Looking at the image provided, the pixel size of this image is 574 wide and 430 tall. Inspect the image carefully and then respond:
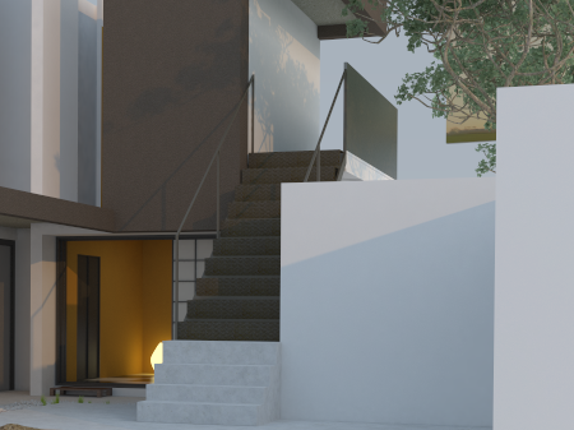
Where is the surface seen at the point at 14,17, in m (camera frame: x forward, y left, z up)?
(15.49, 3.68, 2.65)

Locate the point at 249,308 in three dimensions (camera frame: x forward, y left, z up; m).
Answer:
(11.22, 0.38, -0.93)

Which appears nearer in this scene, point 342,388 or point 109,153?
point 342,388

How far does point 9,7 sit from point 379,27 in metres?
5.08

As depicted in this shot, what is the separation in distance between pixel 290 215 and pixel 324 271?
632 mm

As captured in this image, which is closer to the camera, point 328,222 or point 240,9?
point 328,222

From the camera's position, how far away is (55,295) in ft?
47.5

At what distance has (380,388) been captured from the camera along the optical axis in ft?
34.0

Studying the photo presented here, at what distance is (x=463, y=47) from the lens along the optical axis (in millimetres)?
18306

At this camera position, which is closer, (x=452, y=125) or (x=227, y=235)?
(x=227, y=235)

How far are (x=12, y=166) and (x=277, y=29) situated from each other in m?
4.02

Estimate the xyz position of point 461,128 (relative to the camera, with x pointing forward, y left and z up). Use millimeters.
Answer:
(24927, -3782, 1860)

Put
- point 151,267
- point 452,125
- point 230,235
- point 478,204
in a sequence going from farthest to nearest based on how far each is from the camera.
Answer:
point 452,125 > point 151,267 > point 230,235 > point 478,204

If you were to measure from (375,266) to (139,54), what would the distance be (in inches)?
187

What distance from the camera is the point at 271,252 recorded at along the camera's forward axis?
12.0 meters

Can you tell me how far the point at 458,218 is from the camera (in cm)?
1030

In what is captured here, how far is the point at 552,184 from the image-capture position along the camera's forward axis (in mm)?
6139

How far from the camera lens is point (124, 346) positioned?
1646 centimetres

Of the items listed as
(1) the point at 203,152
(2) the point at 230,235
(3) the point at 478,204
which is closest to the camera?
(3) the point at 478,204

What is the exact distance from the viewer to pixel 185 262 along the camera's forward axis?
556 inches

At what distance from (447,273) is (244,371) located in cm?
207

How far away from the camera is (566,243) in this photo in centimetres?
609

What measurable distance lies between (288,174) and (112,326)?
4.47 metres
